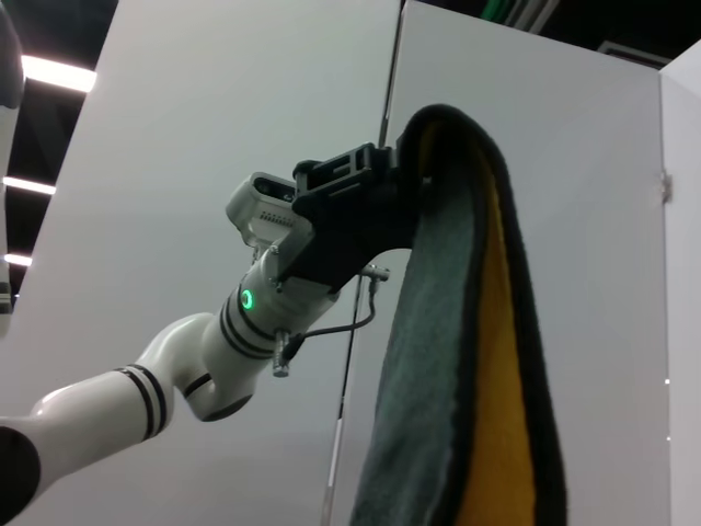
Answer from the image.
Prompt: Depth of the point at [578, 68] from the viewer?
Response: 92.1 centimeters

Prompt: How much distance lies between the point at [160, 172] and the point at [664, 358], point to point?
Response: 66.0 centimeters

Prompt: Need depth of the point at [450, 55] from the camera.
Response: 88.3 centimeters

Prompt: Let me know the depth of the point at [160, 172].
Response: 80.7 centimeters

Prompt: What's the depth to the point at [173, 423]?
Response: 70.5 centimeters

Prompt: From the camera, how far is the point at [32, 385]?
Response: 70.8 centimeters

